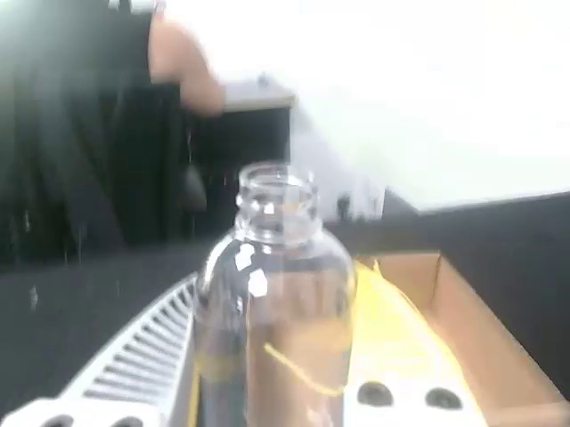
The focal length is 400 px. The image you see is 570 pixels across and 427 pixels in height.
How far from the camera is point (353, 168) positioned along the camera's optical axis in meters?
1.710

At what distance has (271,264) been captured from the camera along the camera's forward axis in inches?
3.76

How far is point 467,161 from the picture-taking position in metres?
1.060

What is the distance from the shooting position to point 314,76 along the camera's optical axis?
1.983 metres

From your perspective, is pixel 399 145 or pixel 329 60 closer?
pixel 399 145

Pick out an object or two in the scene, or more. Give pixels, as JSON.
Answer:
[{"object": "clear plastic bottle", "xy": [272, 302]}]

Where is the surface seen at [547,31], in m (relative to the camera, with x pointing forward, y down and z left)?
(0.788, -0.346, -0.532)

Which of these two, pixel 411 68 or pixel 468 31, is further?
pixel 411 68

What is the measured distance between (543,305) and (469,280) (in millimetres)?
66

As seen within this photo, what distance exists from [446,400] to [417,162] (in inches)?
50.54

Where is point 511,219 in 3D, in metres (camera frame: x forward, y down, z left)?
(0.540, 0.015, -0.314)

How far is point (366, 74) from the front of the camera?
4.987 feet

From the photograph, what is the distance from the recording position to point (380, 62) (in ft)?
4.642

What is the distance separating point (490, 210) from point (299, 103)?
176.2 centimetres

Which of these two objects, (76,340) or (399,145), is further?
(399,145)

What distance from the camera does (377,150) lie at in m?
1.511

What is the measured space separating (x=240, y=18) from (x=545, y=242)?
1693 millimetres

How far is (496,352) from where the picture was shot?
0.979 feet
